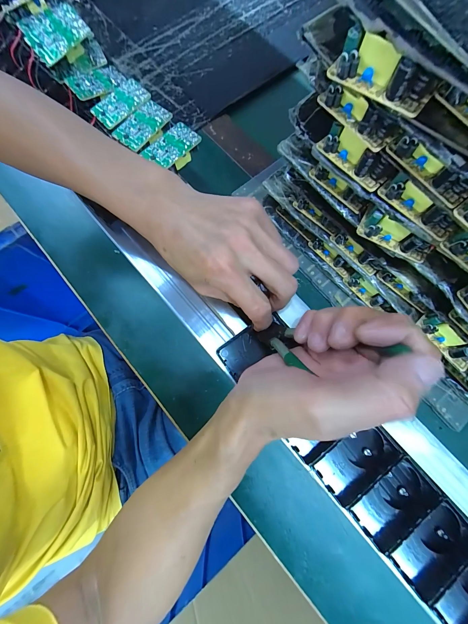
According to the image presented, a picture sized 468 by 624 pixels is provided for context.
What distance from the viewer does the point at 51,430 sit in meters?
0.321

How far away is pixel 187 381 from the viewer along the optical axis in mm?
315

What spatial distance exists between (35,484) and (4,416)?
8.6cm

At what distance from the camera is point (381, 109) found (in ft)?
0.528

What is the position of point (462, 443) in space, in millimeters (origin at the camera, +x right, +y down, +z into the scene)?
(260, 150, 287)

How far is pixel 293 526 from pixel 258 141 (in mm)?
503

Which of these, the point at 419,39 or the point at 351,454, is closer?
the point at 419,39

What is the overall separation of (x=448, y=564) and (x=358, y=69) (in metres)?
0.374

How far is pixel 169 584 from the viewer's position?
19.0cm

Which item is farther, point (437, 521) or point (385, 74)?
point (437, 521)

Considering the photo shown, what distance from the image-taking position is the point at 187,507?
18.3 centimetres

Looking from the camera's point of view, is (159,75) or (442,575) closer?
(442,575)

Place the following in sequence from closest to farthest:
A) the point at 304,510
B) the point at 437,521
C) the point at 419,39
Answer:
the point at 419,39, the point at 437,521, the point at 304,510

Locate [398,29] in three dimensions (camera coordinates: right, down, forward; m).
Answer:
(0.087, -0.150, 0.133)

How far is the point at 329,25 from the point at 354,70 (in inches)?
2.14

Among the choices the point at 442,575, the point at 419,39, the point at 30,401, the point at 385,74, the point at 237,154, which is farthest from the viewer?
the point at 237,154

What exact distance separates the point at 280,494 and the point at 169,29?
709 mm

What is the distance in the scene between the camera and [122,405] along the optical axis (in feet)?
1.292

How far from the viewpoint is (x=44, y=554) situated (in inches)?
12.40

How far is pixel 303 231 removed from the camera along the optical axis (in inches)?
12.60

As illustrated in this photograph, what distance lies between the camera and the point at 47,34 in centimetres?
27.8

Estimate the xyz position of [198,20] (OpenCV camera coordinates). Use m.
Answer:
(-0.060, -0.498, 0.428)

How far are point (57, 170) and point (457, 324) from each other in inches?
15.40
